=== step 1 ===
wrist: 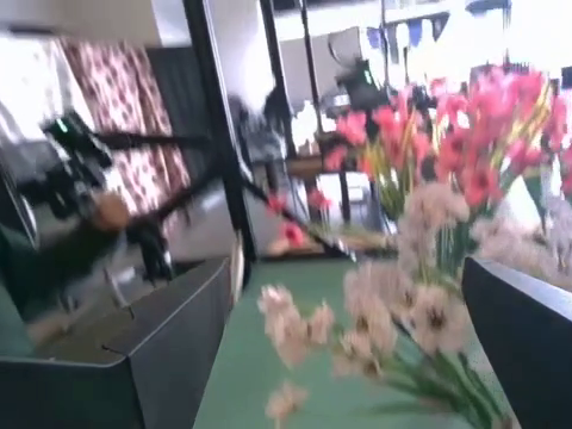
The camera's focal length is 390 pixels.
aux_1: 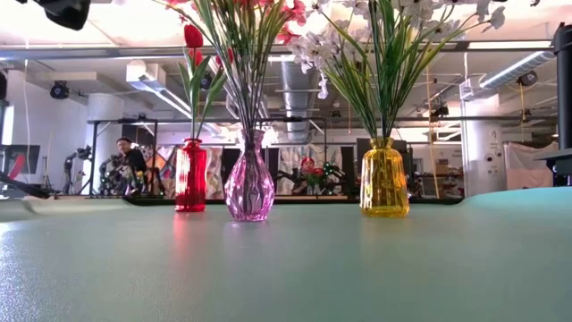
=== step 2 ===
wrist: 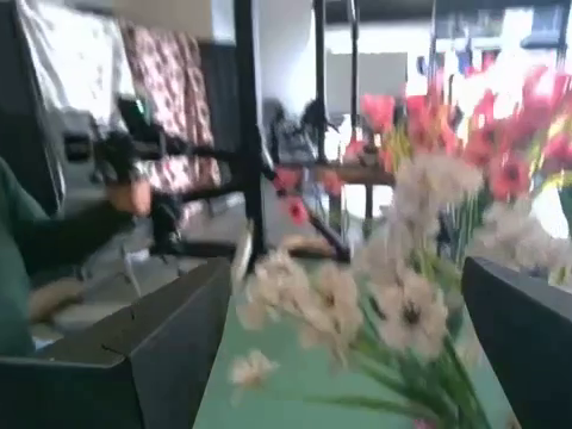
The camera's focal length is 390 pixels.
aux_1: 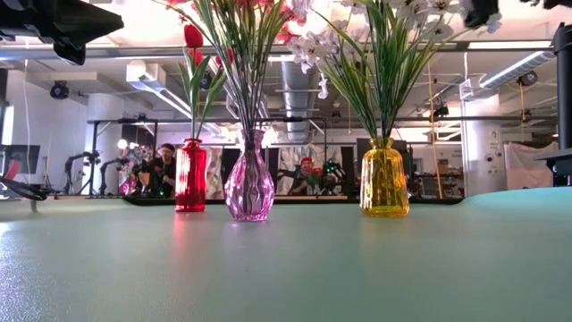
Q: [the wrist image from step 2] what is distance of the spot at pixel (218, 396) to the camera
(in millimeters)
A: 539 millimeters
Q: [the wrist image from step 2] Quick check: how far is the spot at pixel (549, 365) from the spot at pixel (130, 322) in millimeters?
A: 78 millimeters
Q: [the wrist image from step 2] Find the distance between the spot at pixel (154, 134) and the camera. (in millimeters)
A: 715 millimeters
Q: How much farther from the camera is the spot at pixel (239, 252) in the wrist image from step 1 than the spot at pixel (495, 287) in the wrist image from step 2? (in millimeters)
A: 747 millimeters
